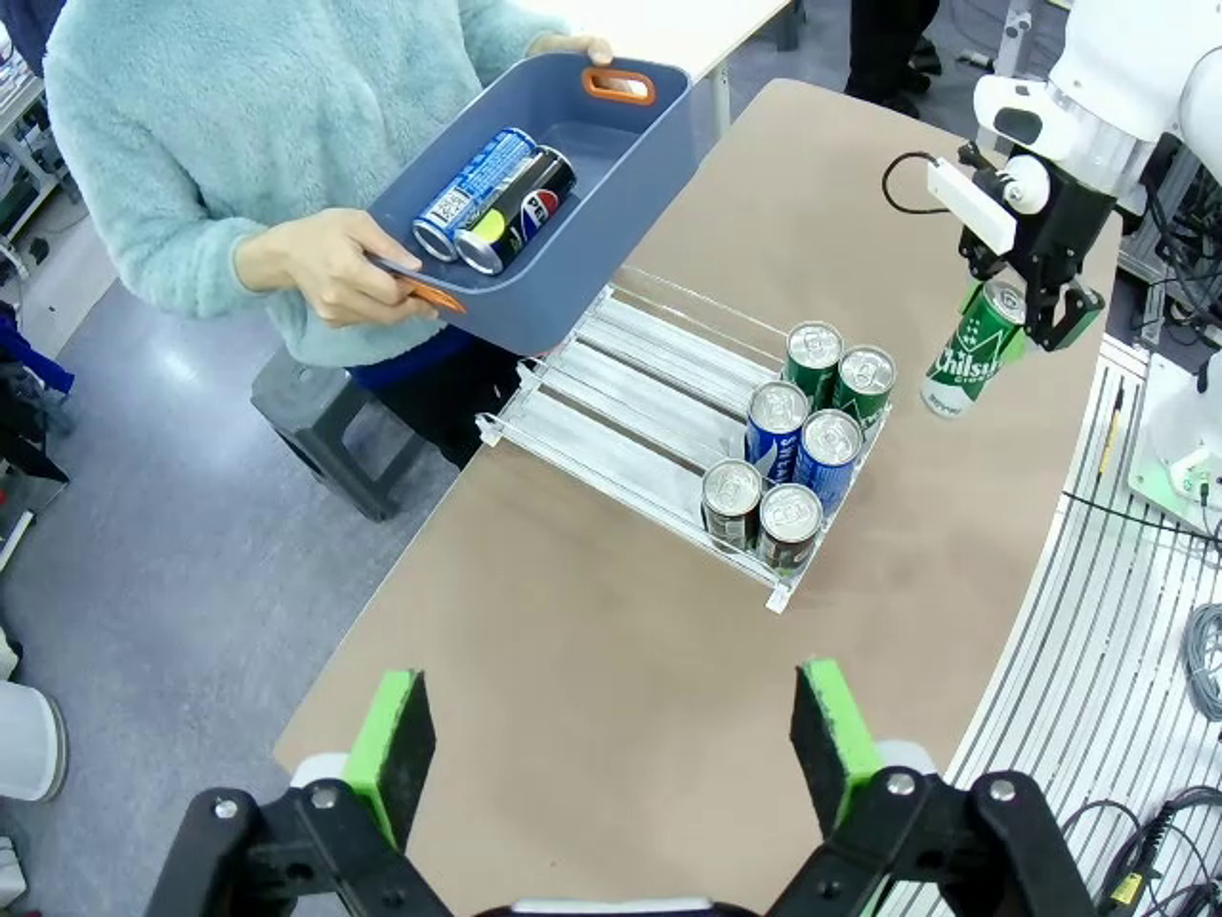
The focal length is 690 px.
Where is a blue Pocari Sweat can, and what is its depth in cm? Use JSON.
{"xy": [778, 409], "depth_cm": 57.3}
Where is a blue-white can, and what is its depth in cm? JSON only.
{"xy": [833, 438], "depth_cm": 55.4}
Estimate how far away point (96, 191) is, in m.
0.471
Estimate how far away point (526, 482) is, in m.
0.740
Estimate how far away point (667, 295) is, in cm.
81.2
